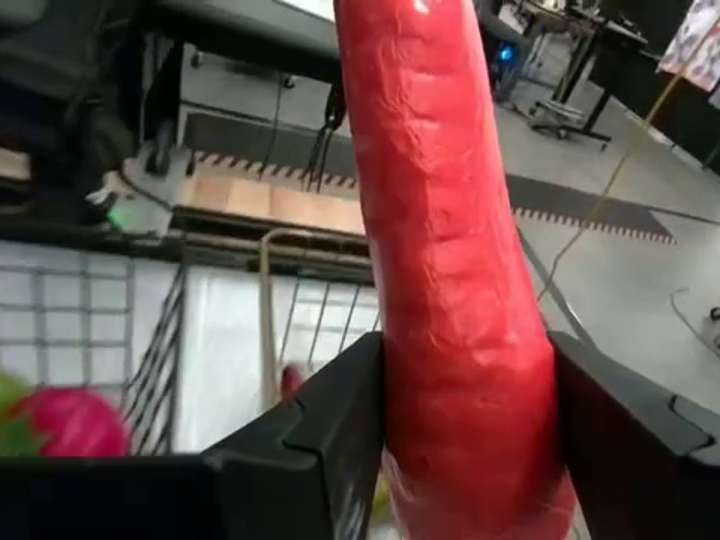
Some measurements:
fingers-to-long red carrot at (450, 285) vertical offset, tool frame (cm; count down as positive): -2.1
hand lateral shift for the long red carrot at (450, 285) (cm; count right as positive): -0.4
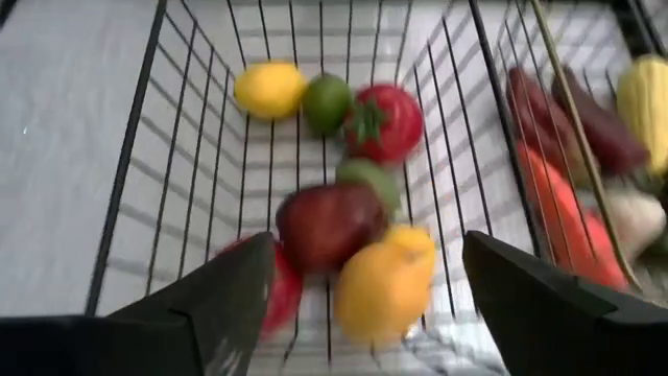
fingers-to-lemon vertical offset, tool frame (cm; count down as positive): -3.4
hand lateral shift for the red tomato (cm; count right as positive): +2.7
